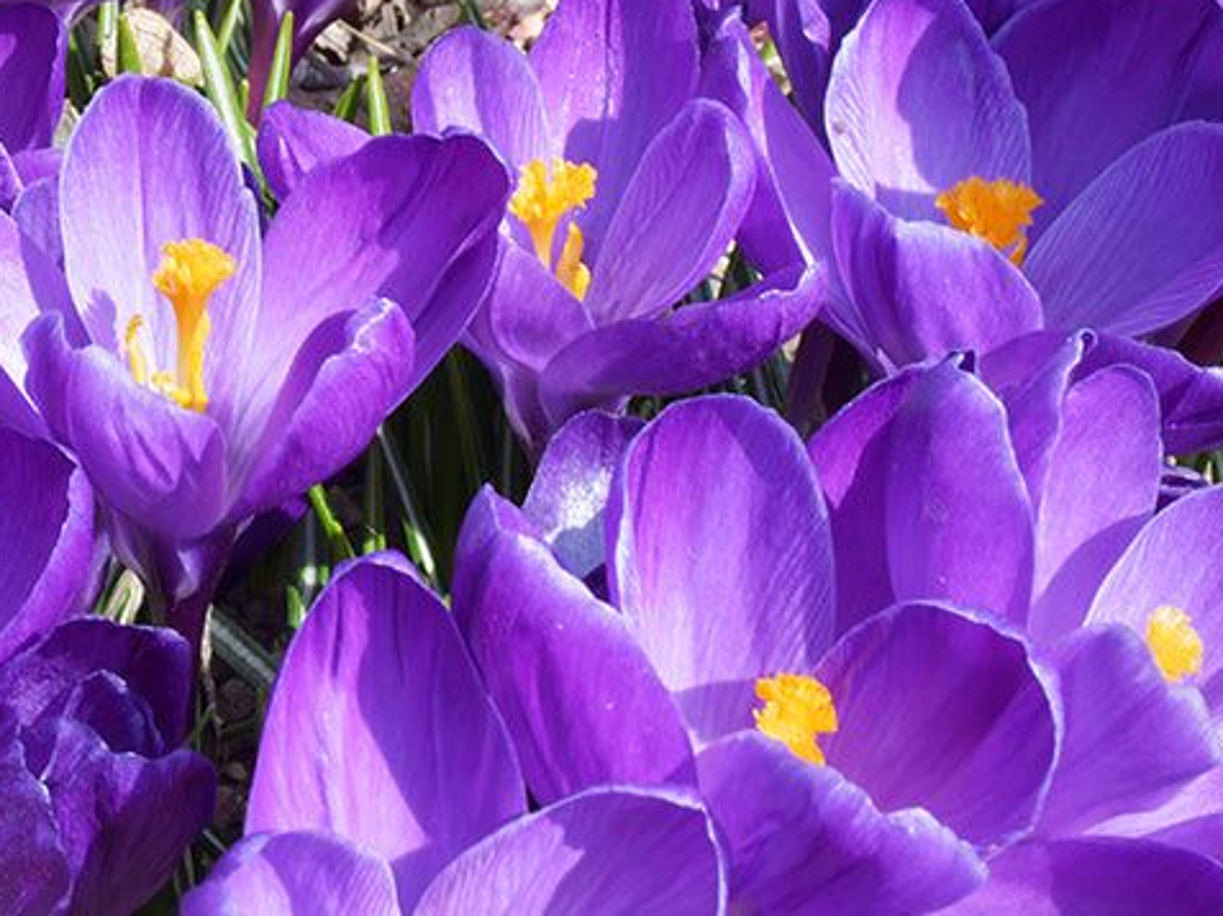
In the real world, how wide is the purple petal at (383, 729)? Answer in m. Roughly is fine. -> About 0.02 meters
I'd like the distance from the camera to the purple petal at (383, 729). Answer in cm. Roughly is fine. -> About 30 centimeters
